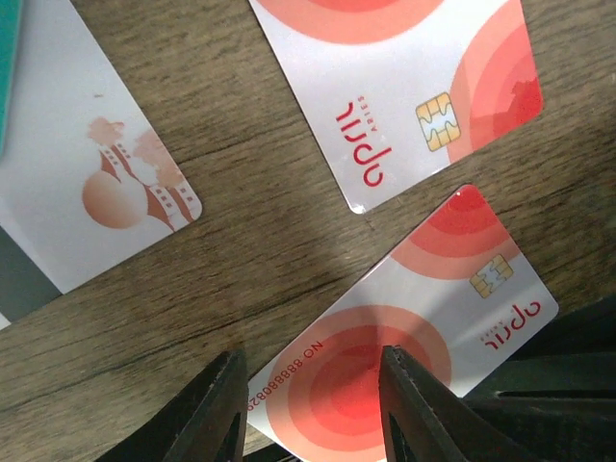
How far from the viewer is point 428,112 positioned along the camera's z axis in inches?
3.36

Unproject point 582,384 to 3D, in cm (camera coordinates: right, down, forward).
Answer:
(8.0, 4.4, 11.0)

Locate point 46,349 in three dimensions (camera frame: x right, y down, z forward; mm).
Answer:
(-60, 26, 84)

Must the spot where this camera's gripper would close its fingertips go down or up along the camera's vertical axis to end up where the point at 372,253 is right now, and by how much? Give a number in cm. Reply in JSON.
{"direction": "up", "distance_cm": 3.0}

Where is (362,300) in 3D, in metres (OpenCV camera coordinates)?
(0.013, 0.017, 0.097)

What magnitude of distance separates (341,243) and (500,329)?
5.8 cm

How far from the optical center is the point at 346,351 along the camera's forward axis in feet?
0.33

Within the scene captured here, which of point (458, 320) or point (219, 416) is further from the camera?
point (458, 320)

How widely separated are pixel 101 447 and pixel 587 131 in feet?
0.49

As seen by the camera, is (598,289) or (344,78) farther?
(598,289)

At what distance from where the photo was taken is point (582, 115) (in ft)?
0.31

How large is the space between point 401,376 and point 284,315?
3.2 centimetres

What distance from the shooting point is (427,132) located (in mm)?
87

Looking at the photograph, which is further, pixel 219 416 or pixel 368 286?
pixel 368 286

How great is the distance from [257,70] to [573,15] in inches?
2.92

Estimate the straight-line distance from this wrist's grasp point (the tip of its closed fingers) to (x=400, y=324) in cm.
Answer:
2.7

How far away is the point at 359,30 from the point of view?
7.7 centimetres

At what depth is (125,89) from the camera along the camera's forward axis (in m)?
0.07

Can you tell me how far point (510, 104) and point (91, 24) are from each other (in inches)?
3.55

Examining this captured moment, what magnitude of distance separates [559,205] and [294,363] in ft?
0.27

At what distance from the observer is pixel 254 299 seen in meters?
0.09

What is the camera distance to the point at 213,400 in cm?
6.9

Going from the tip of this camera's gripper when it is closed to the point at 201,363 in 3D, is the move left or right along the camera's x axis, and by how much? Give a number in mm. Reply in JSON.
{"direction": "left", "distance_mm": 28}

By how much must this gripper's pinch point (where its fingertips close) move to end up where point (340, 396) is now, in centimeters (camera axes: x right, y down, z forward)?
(0.7, 1.0, 1.0)

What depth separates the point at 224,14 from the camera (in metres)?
0.07
